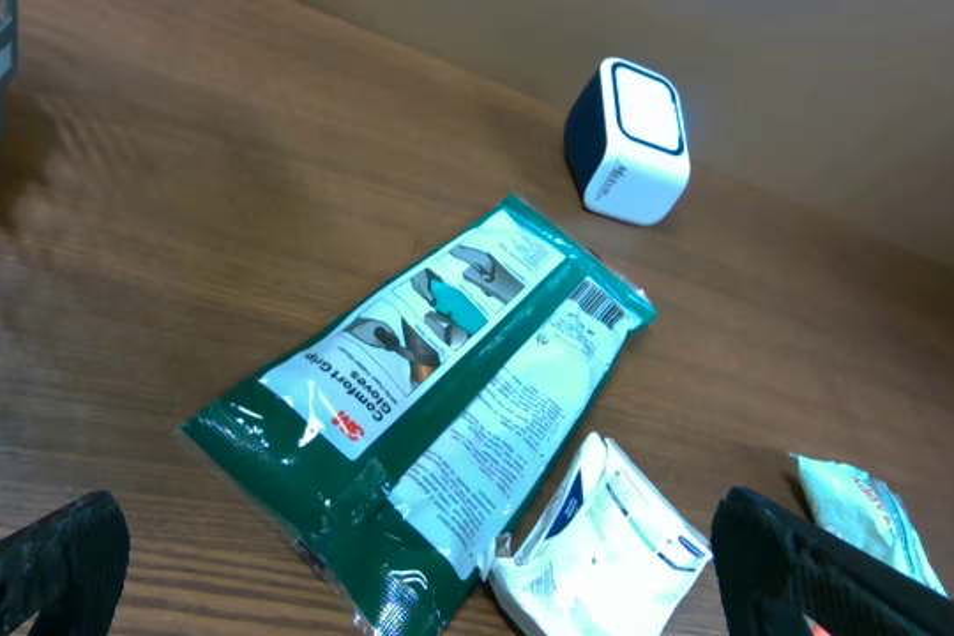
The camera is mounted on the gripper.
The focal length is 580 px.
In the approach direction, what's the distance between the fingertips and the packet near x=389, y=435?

147 mm

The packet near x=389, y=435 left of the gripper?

yes

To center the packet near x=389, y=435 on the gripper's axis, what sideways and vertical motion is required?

15 mm left, then 95 mm down

